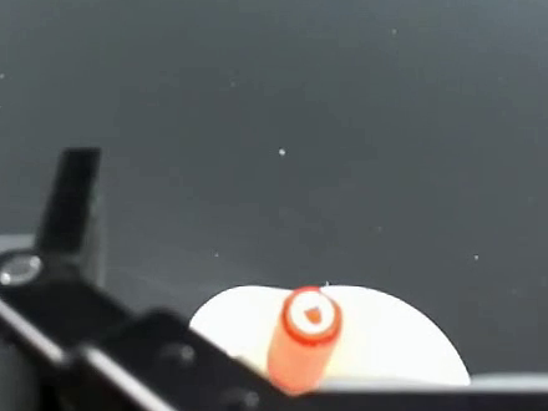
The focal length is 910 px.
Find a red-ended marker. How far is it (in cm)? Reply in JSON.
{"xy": [307, 340], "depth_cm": 25.0}
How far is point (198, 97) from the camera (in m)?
0.385
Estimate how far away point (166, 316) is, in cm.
10.0
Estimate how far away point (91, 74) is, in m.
0.377
